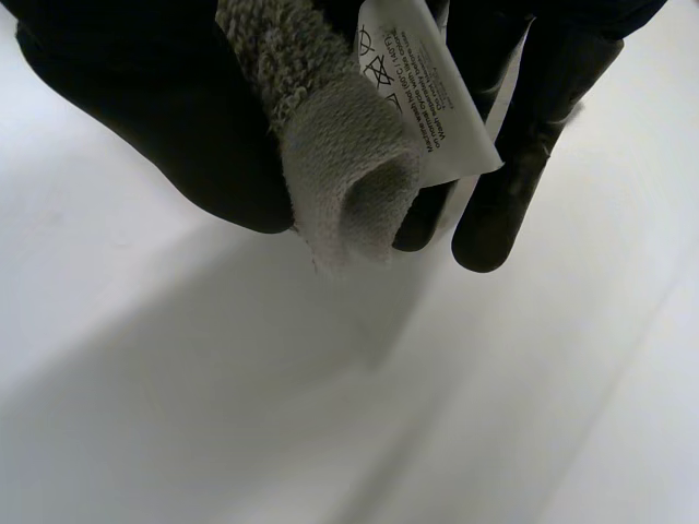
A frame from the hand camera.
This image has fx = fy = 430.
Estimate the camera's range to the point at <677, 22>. 47 centimetres
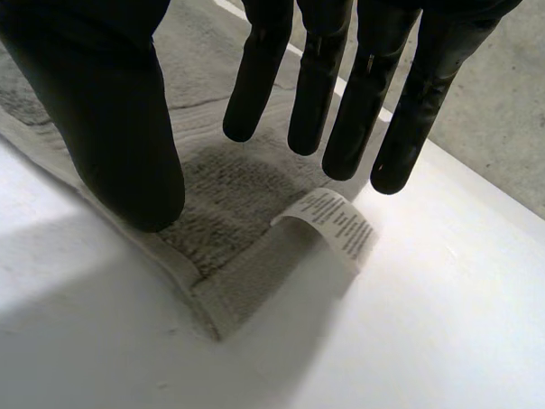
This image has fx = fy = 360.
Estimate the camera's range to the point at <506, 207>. 48 centimetres
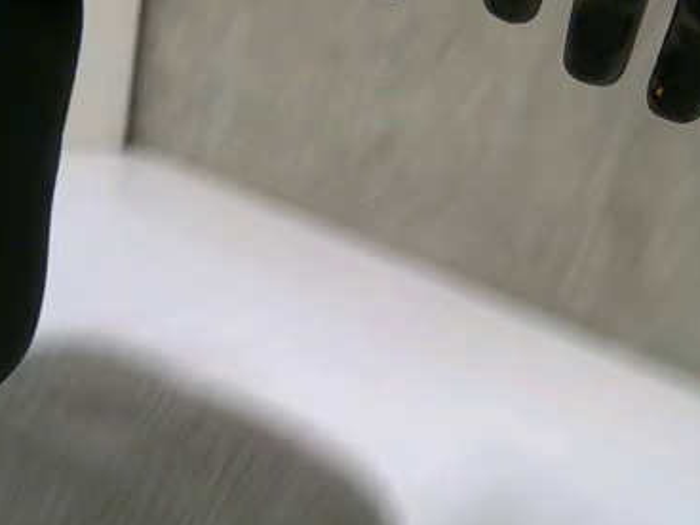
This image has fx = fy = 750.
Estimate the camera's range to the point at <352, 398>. 45 centimetres
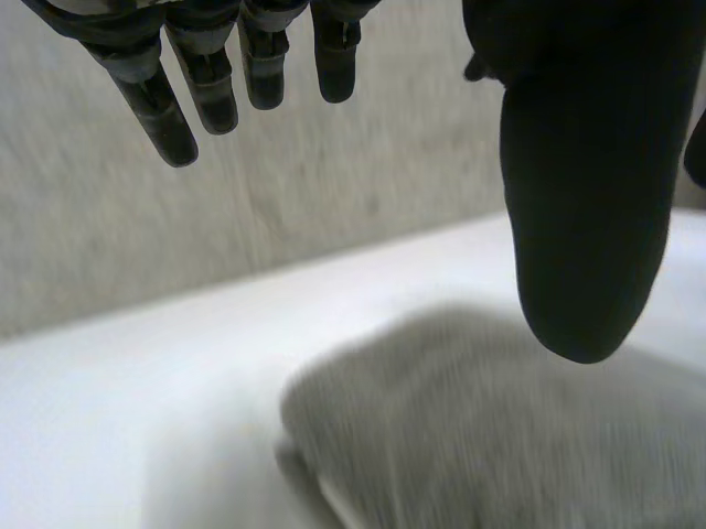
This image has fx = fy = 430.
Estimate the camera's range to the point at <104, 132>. 55 centimetres
